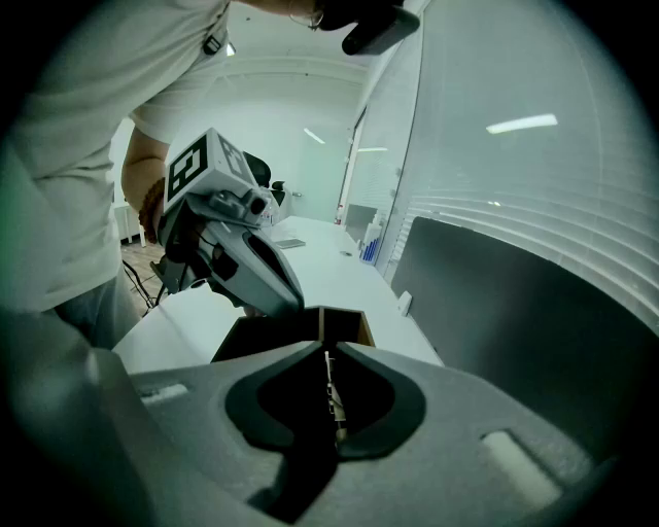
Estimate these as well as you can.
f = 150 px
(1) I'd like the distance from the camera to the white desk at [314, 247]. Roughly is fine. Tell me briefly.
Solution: Roughly 82cm from the viewpoint.
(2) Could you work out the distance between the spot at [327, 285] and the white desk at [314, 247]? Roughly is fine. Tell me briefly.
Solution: Straight line: 35cm.
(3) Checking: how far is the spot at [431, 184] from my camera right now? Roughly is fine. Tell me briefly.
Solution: Depth: 37cm.
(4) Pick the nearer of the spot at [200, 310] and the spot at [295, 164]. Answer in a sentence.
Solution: The spot at [200, 310] is nearer.
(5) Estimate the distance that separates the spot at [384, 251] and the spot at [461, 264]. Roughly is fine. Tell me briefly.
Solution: ~40cm
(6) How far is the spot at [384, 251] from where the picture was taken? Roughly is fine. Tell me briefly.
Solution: 65cm, roughly.
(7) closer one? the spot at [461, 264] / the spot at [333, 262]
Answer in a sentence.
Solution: The spot at [461, 264] sits closer.
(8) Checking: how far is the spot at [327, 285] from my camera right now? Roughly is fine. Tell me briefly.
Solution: 52cm.
